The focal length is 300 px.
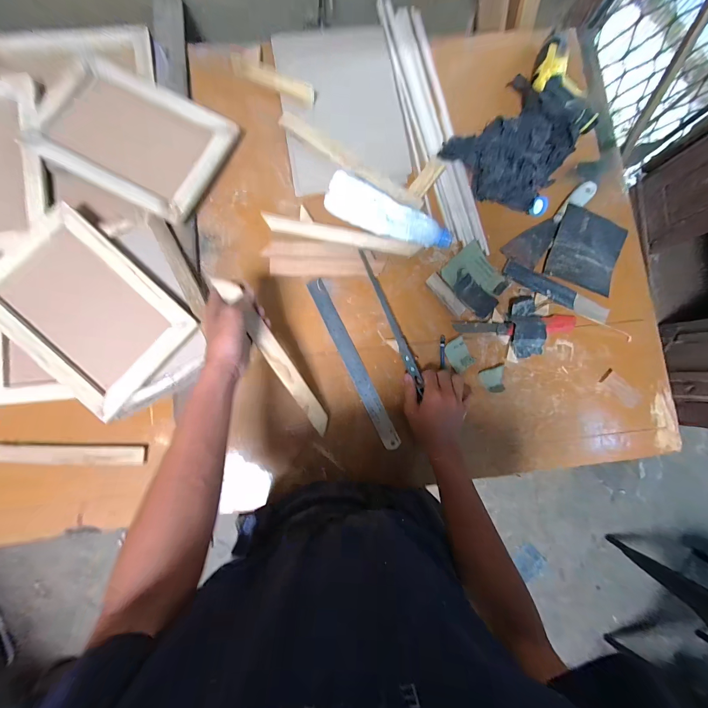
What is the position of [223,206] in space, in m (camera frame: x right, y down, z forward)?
(-0.233, -0.265, 0.541)

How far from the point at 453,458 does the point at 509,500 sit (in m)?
1.131

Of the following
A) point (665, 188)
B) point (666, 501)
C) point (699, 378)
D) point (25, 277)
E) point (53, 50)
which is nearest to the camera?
point (25, 277)

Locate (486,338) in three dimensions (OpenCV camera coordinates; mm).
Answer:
(239, -29, 545)

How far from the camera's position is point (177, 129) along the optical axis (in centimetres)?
52.2

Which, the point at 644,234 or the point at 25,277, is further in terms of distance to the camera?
the point at 644,234

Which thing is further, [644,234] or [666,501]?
[666,501]

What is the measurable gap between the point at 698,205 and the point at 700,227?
0.240 ft

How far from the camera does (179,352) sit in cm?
49.3

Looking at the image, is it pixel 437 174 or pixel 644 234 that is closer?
pixel 437 174

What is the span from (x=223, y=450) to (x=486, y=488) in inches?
52.01

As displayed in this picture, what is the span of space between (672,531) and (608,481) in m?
0.419

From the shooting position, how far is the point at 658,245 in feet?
3.880

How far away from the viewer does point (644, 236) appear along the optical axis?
1.227 meters

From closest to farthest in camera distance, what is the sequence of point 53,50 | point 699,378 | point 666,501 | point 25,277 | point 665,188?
point 25,277
point 53,50
point 699,378
point 665,188
point 666,501

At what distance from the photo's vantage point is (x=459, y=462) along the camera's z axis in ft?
1.464

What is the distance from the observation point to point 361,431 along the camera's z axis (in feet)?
1.714

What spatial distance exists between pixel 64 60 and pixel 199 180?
35.1 cm

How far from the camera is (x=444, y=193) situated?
557 mm

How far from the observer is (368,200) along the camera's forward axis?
1.680ft

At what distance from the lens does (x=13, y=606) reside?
1168mm

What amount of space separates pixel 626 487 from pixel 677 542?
0.374 m

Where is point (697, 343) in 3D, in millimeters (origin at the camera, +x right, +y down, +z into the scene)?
(1091, -33, 961)
